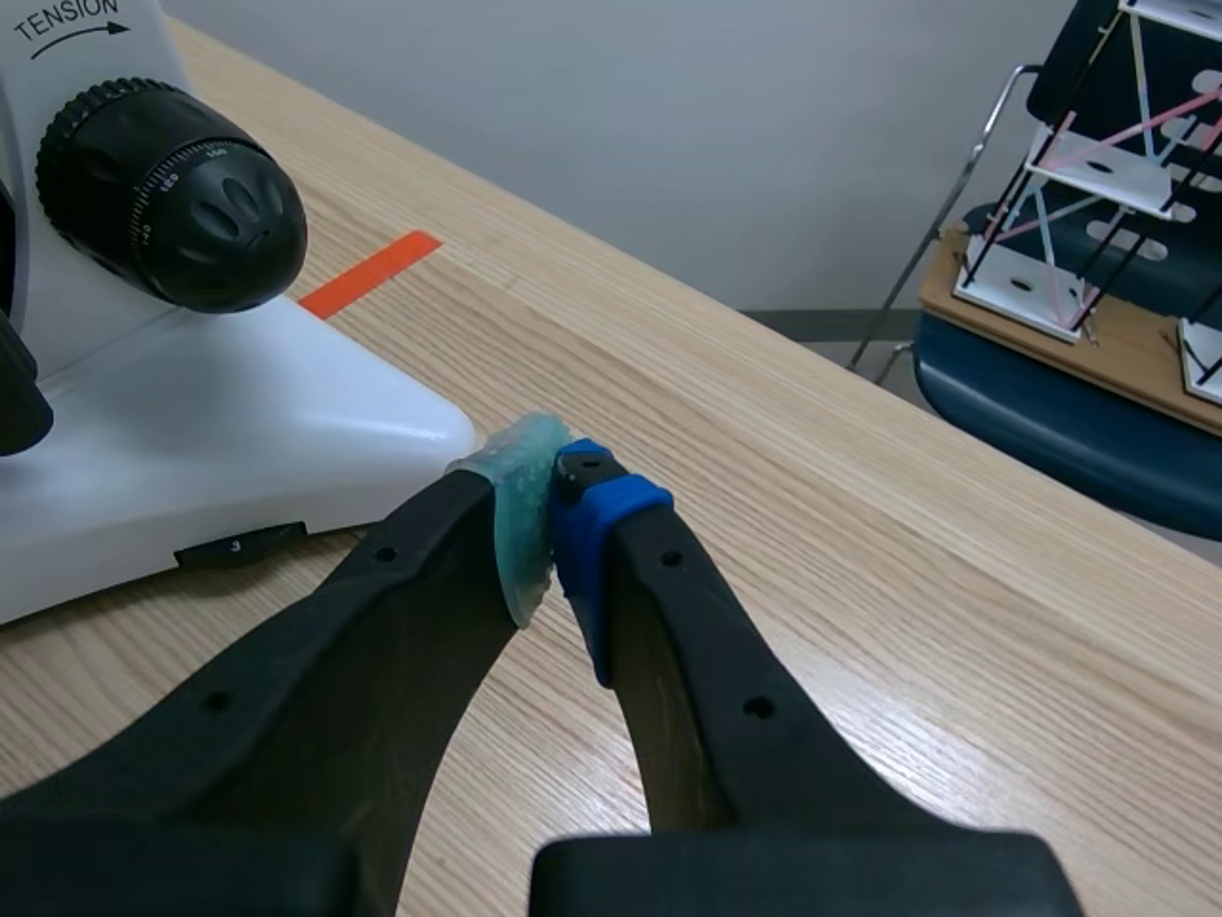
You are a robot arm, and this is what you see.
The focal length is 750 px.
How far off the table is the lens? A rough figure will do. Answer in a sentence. It's 26 cm up.
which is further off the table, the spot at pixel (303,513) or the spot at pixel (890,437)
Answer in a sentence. The spot at pixel (303,513) is higher.
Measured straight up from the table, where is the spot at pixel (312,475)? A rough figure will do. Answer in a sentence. It's 4 cm up.
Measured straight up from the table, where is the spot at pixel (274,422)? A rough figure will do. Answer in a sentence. It's 5 cm up.
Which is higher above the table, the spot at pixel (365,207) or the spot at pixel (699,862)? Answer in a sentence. The spot at pixel (699,862) is higher.
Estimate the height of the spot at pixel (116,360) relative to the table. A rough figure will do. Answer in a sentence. It's 7 cm up.
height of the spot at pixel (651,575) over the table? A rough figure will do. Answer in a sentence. It's 19 cm up.
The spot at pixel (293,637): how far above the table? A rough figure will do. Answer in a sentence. Its height is 19 cm.
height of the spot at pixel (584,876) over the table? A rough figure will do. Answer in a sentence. It's 22 cm up.
